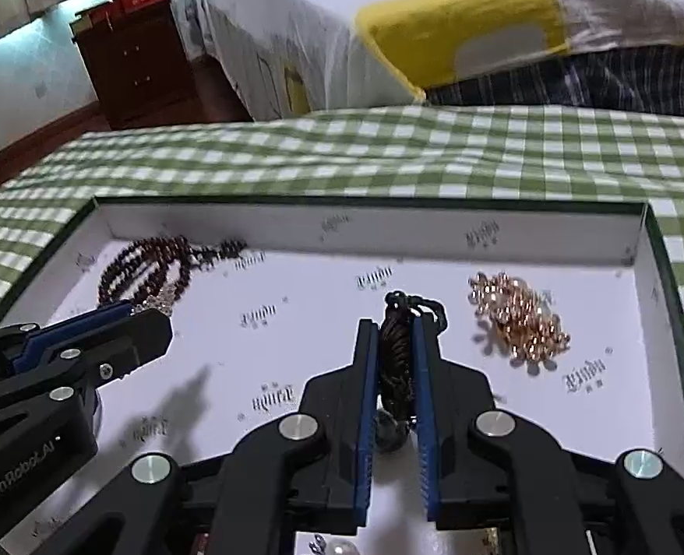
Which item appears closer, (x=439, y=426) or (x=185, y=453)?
(x=439, y=426)

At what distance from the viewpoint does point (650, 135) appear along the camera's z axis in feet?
0.98

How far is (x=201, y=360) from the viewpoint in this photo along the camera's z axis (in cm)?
21.7

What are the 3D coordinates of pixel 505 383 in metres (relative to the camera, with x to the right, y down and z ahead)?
(0.062, 0.042, 0.174)

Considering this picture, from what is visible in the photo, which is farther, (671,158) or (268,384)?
(671,158)

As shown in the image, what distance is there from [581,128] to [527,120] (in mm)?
46

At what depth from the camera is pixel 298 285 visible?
23.9cm

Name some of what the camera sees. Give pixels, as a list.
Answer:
- black cord pendant (397, 359)

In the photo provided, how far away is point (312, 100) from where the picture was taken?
1.748 ft

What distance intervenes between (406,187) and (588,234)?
106 millimetres

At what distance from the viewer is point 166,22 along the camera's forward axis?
1.72 meters

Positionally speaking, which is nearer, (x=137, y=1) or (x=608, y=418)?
(x=608, y=418)

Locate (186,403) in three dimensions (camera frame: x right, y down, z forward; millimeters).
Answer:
(-70, 57, 201)

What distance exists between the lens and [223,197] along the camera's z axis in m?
0.25

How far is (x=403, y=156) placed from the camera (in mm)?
325

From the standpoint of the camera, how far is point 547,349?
17.6 centimetres

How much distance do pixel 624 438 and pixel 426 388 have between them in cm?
10.6

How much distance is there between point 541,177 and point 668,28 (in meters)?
0.44
